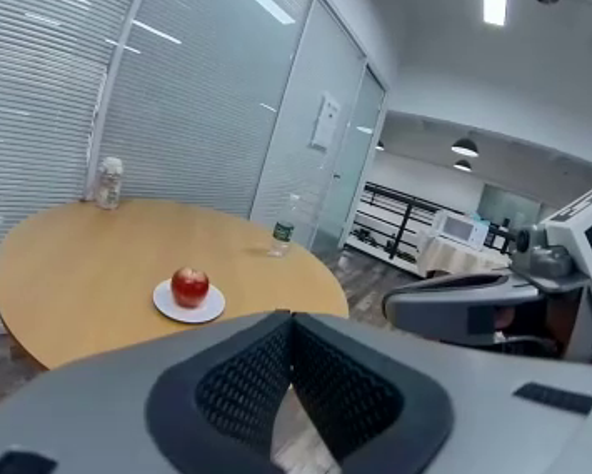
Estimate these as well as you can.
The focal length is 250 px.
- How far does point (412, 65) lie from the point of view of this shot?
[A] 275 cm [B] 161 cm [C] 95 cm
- A
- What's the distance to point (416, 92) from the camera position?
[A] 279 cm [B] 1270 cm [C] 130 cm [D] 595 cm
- A
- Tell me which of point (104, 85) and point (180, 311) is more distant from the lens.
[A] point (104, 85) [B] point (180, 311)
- A
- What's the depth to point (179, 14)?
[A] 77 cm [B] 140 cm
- A
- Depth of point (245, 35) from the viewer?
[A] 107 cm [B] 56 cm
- A
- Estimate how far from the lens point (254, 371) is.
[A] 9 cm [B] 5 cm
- A
